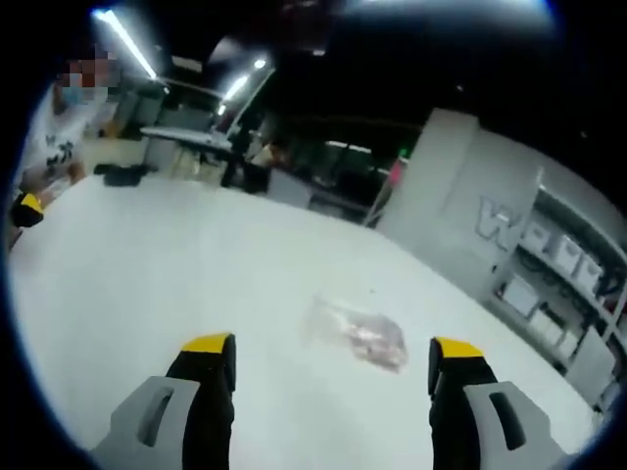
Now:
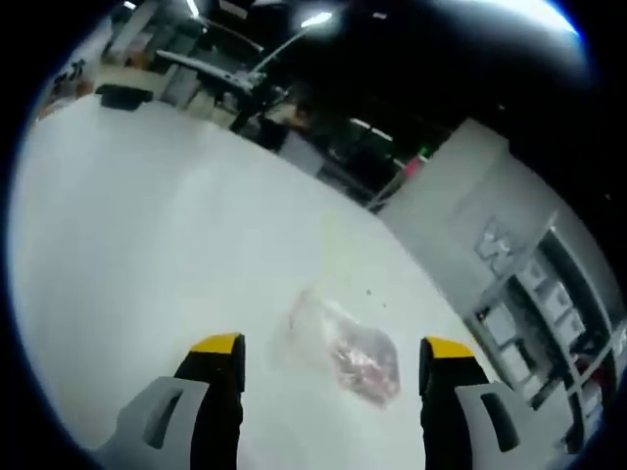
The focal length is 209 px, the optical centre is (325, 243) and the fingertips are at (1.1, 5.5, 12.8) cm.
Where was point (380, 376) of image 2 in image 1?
[387, 345]
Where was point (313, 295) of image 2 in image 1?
[322, 298]
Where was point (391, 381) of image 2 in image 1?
[397, 348]
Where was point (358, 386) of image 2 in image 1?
[370, 356]
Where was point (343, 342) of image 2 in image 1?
[352, 325]
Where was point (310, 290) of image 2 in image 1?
[318, 295]
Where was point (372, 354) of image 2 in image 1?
[379, 331]
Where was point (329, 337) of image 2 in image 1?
[340, 324]
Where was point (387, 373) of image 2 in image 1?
[393, 342]
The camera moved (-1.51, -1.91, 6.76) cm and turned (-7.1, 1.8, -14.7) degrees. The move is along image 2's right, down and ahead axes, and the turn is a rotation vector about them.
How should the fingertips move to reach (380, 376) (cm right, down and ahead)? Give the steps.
Match in image 1: (387, 345)
Lens distortion: too large to triangulate
Depth ≈ 16.3 cm
Right of the camera ≈ 5.2 cm
Down from the camera ≈ 12.5 cm
Offset = (right, down, depth) - fingertips = (5.2, 12.5, 16.3) - (1.1, 5.5, 12.8) = (4.1, 7.0, 3.5) cm
Between the fingers? no
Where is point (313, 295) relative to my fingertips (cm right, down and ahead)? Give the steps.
Match in image 1: (322, 298)
Lens distortion: small
With the camera's turn undone = (322, 298) rotated by (7.1, -1.8, 14.7) degrees = (305, 268)
Parallax in y = 268 - 295 = -27 px
Pixels from centre = 268 - 243 = 25 px
Depth = (focal length × move down - pixels from centre × move ahead) / parallax = (209 × (-1.91) - 25 × 6.76) / (-27) = (-399.19 - 169) / (-27) = -568.19 / (-27) = 21.0 cm
Right of the camera = (x - centre x) × depth / focal length = (313 - 325) × 21.0 / 209 = -1.2 cm
Down from the camera = (y - centre y) × depth / focal length = (295 - 243) × 21.0 / 209 = 5.2 cm
Offset = (right, down, depth) - fingertips = (-1.2, 5.2, 21.0) - (1.1, 5.5, 12.8) = (-2.3, -0.3, 8.2) cm
Between the fingers? no
